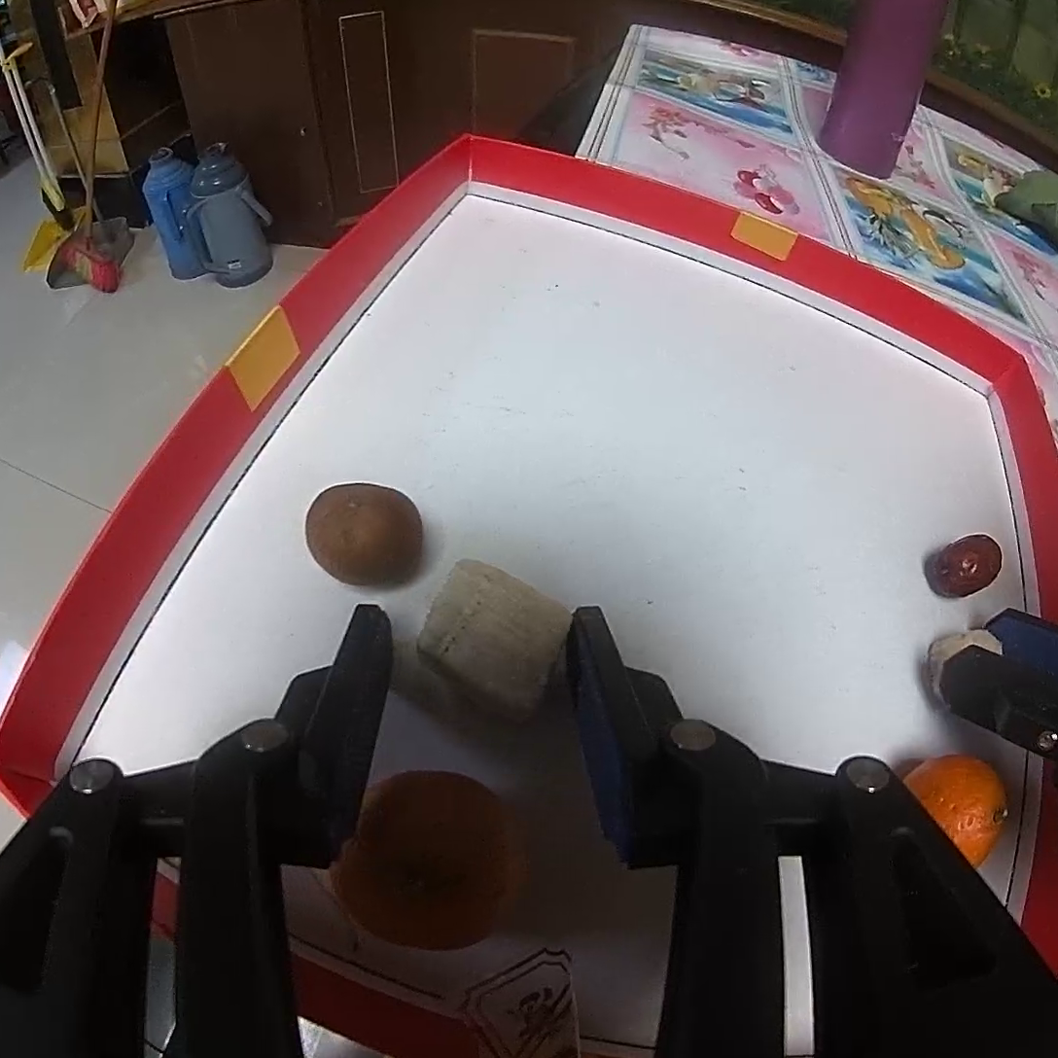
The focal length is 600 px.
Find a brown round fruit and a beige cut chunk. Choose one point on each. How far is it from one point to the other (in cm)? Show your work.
Brown round fruit: at (363, 533), depth: about 12.3 cm
Beige cut chunk: at (493, 650), depth: about 10.8 cm
Gap in the image plane: about 3.3 cm
Depth gap = 12.3 - 10.8 = 1.5 cm
Total distance = sqrt(gap in the image plane^2 + depth gap^2) = sqrt(3.3^2 + 1.5^2) = 3.6 cm
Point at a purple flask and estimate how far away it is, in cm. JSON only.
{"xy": [896, 34], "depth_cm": 23.6}
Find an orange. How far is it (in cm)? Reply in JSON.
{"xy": [426, 858], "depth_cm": 8.0}
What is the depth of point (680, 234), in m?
0.215
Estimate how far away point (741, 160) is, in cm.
30.3
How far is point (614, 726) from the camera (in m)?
0.081
